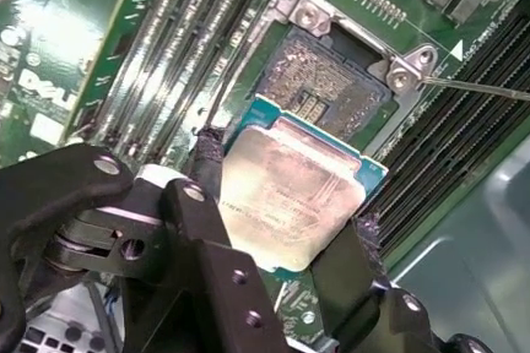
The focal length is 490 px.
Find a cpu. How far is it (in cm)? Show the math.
Position in the image: (297, 190)
Opposite edges: (223, 157), (341, 227)
Apparent size = sqrt((341 - 223)^2 + (227 - 157)^2) = 137 px
Physical size ≈ 4.2 cm
Depth = focal length * physical size / apparent size = 490 * 4.2 / 137 = 15.0 cm
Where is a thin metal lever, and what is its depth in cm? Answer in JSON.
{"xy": [498, 90], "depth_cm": 20.0}
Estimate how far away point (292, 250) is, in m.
0.154
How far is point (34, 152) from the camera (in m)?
0.230
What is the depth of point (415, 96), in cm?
20.6
